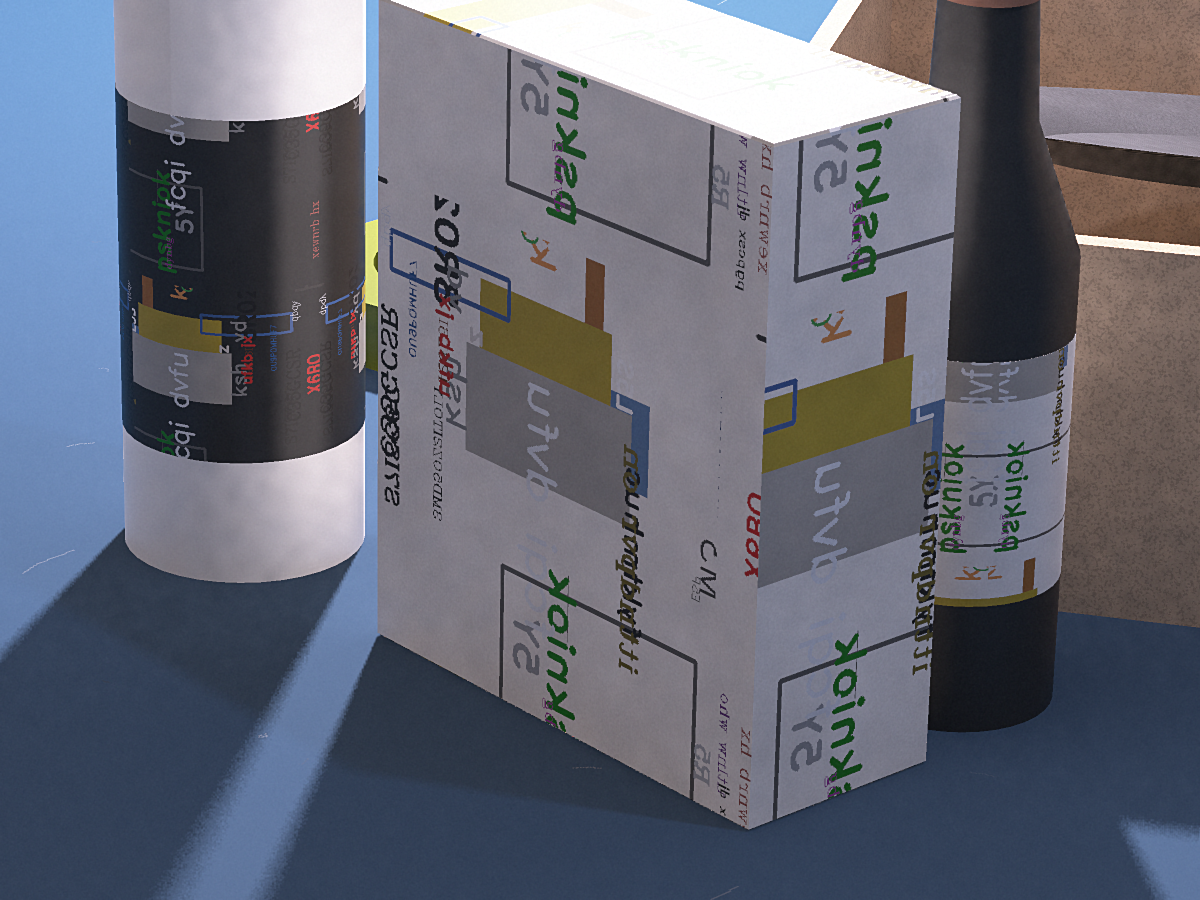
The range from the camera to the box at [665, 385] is four feet.
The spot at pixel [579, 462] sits four feet from the camera.
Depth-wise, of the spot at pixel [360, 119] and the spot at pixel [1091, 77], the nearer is the spot at pixel [360, 119].
